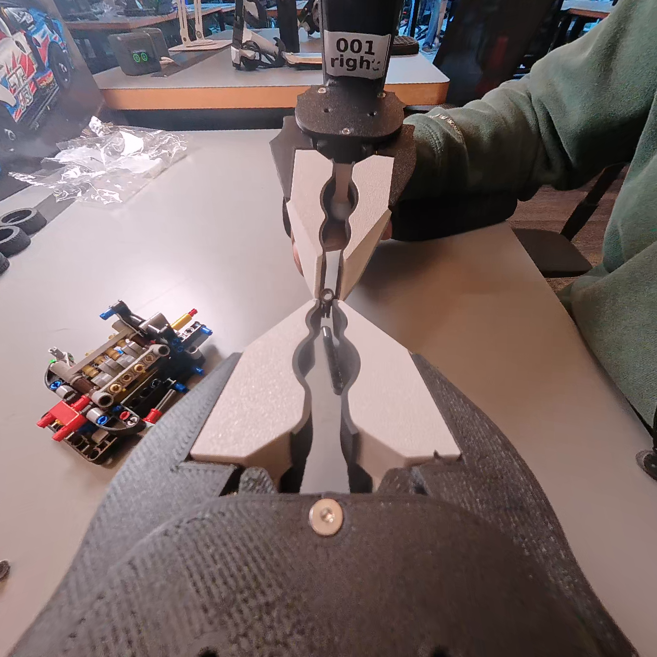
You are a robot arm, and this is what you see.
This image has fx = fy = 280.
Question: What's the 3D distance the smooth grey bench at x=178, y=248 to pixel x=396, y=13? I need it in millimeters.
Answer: approx. 273 mm

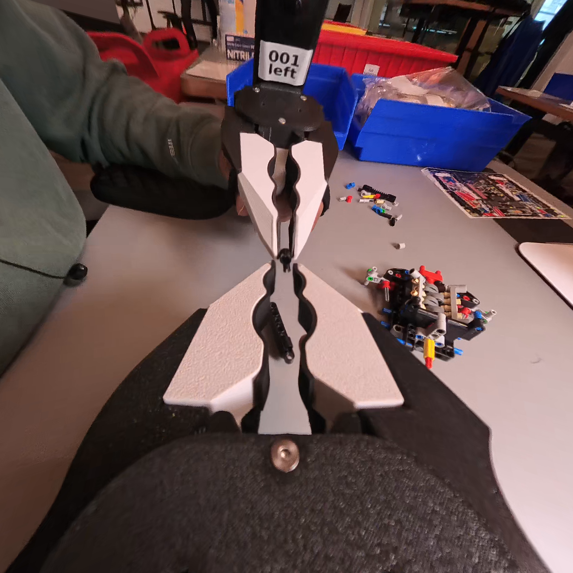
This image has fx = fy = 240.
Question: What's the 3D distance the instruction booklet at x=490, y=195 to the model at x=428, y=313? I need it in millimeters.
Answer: approx. 402 mm

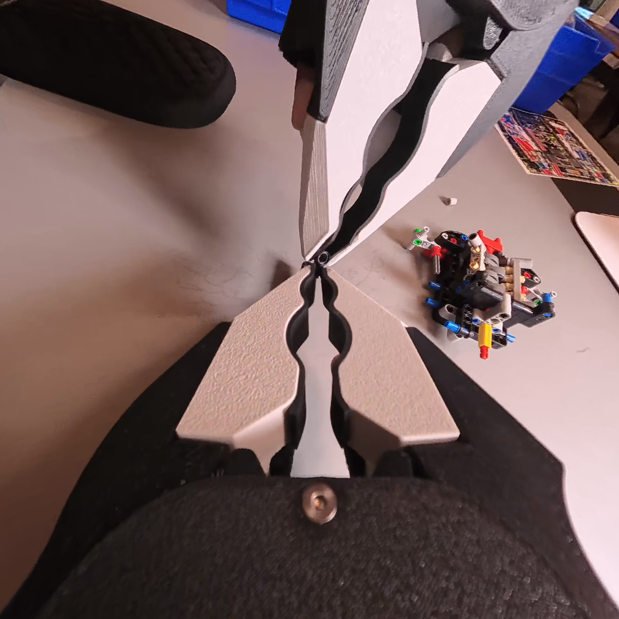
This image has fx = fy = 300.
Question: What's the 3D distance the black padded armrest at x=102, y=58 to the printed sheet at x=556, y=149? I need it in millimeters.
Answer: approx. 562 mm

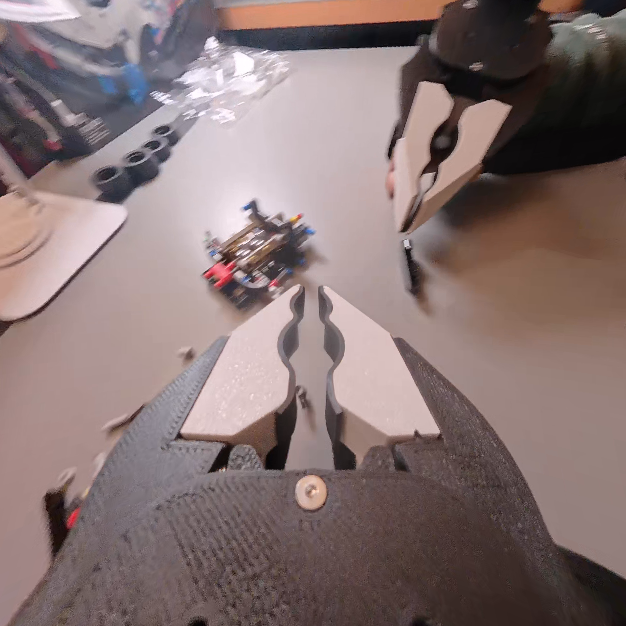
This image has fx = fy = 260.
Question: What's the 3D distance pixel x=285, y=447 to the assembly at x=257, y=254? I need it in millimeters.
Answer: approx. 154 mm

